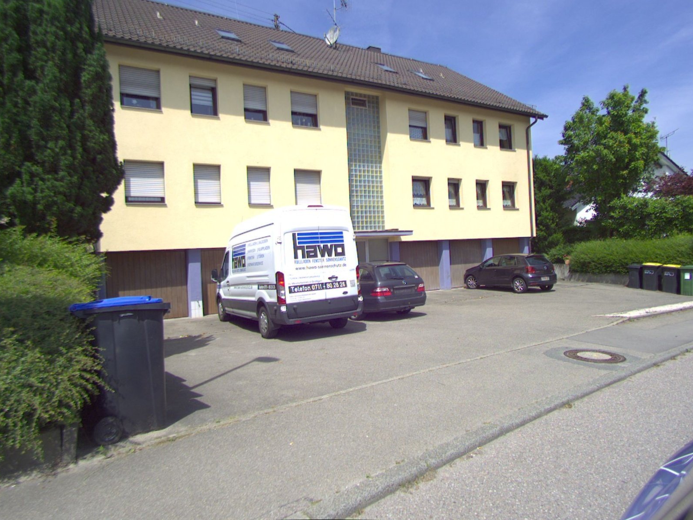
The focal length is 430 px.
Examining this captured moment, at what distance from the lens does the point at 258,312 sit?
31.8ft

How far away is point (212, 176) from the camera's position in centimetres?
1395

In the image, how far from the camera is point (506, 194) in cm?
2106

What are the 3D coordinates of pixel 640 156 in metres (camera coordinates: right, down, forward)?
(13.29, -4.52, 19.98)

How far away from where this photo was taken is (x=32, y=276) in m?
4.27

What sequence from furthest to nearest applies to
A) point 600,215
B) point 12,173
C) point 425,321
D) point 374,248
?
point 600,215, point 374,248, point 425,321, point 12,173

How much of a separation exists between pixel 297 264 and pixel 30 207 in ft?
14.9

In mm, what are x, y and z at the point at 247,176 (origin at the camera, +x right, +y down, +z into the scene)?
(-3384, -2747, 14523)

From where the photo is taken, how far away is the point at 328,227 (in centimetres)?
911

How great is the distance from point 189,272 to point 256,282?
4919 mm

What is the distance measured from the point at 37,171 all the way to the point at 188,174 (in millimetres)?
7893

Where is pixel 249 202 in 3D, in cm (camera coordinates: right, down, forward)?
(-331, -191, 1454)

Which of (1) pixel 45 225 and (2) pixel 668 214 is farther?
(2) pixel 668 214

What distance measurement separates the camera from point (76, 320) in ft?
10.9

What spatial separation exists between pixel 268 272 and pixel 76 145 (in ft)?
13.5

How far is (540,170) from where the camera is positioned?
74.2 feet

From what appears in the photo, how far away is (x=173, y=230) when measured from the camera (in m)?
13.1

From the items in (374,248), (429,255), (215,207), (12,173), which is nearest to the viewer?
(12,173)

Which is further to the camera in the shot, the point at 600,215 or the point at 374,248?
the point at 600,215

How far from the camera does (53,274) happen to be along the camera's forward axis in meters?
4.43

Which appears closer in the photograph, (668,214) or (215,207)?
(215,207)

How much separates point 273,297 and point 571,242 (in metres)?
18.5

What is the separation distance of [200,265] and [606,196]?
18646mm
